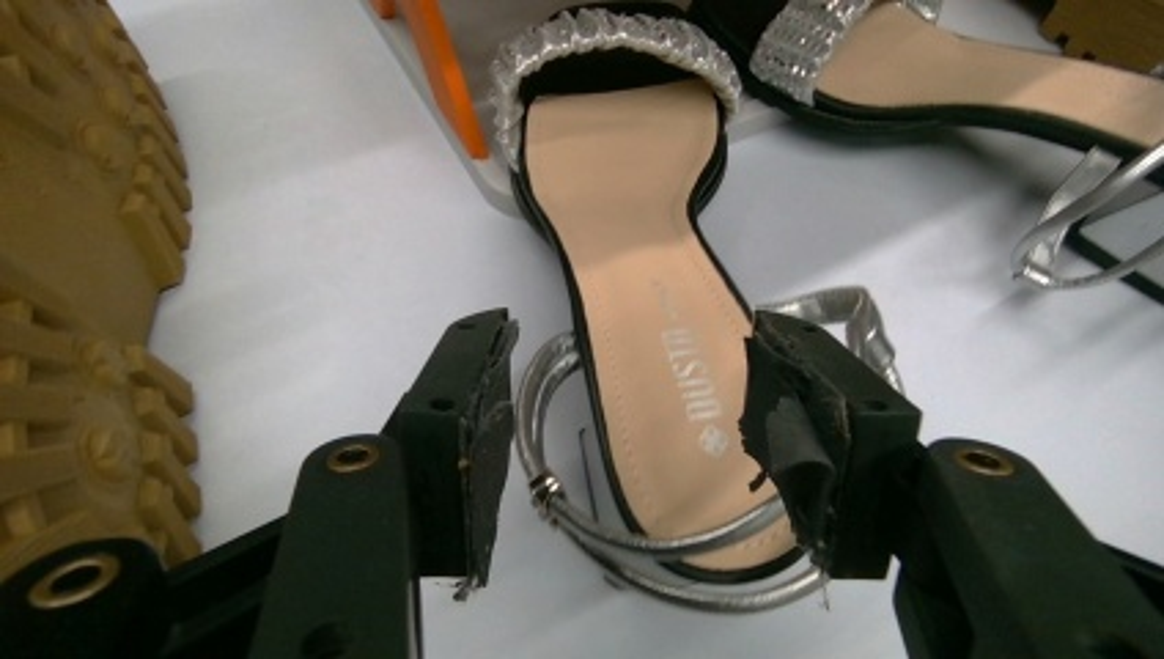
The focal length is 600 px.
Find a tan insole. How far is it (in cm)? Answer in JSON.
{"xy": [619, 144], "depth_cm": 22.6}
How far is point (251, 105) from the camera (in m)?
0.27
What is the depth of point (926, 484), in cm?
6.9
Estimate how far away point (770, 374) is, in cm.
9.7
